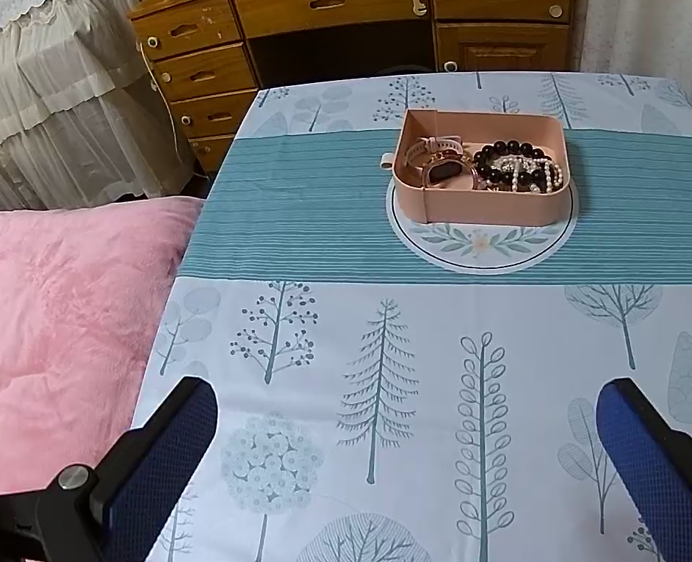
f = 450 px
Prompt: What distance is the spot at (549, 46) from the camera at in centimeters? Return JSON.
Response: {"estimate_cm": 90.8}

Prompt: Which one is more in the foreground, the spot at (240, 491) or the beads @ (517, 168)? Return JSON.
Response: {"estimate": "spot at (240, 491)"}

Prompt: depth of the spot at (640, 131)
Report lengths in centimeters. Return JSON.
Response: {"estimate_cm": 45.9}

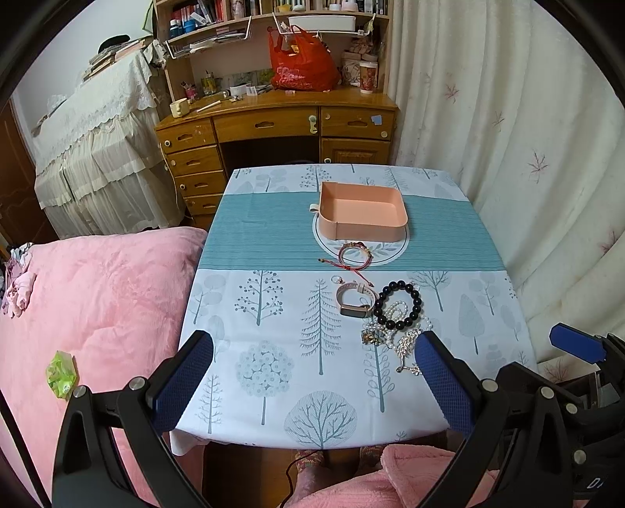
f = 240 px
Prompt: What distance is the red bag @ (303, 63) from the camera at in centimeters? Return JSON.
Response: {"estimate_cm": 78.9}

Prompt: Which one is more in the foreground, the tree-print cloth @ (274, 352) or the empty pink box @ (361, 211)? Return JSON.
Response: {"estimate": "tree-print cloth"}

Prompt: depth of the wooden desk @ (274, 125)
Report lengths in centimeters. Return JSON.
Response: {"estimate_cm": 94.3}

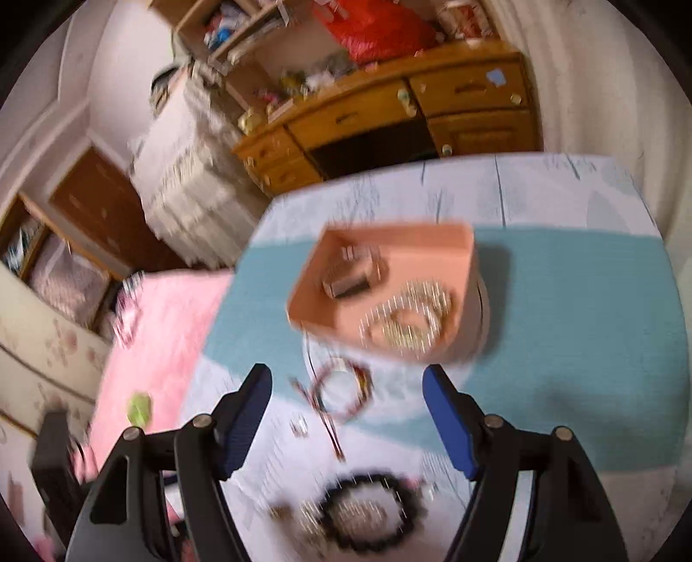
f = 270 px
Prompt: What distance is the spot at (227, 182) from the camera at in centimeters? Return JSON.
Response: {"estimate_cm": 111.9}

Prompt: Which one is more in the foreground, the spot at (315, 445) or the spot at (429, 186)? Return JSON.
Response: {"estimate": "spot at (315, 445)"}

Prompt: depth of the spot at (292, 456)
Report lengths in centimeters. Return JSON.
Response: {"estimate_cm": 23.4}

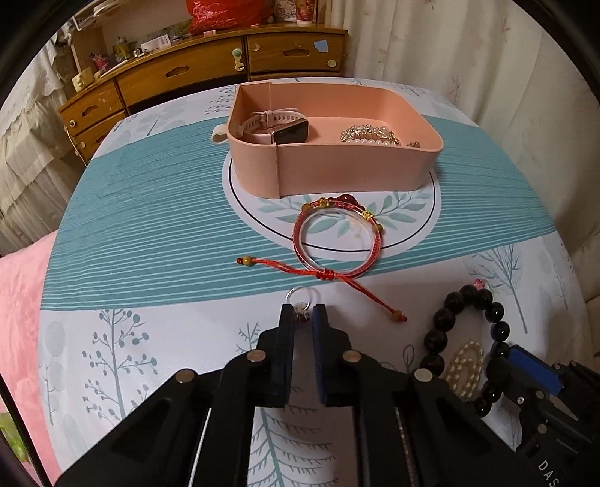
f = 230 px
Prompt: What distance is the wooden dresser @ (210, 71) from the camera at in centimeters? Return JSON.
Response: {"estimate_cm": 56.1}

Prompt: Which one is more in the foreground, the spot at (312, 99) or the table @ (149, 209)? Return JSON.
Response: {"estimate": "table @ (149, 209)"}

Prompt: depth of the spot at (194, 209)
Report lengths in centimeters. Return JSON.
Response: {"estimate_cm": 16.6}

